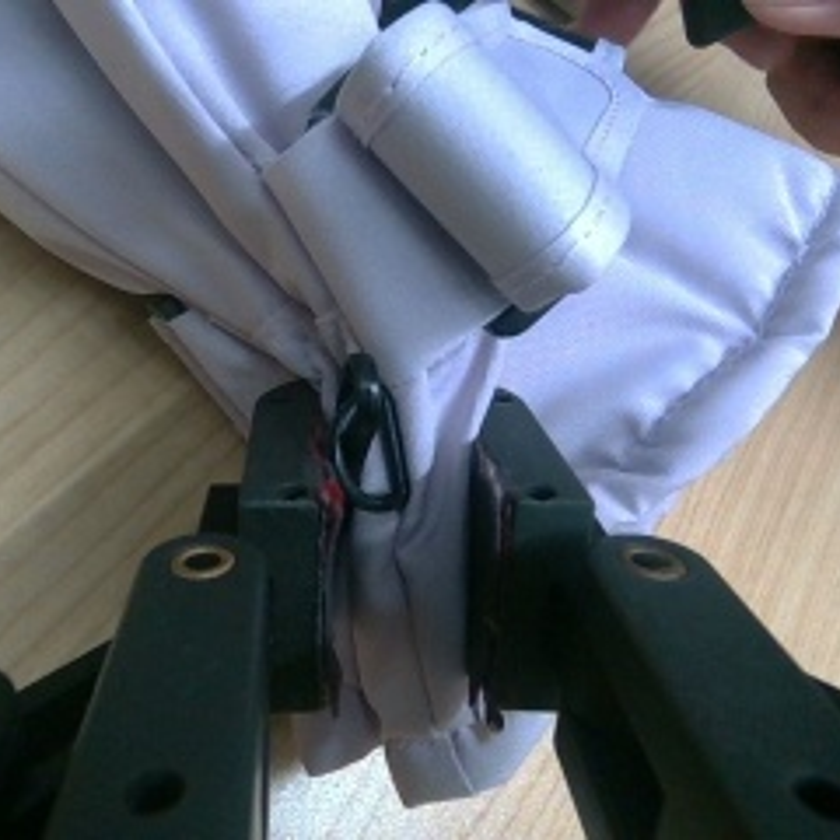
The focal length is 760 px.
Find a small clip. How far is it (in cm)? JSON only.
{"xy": [365, 421], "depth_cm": 8.6}
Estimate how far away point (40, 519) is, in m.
0.108
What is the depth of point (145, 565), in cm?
7.0
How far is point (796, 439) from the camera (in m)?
0.186
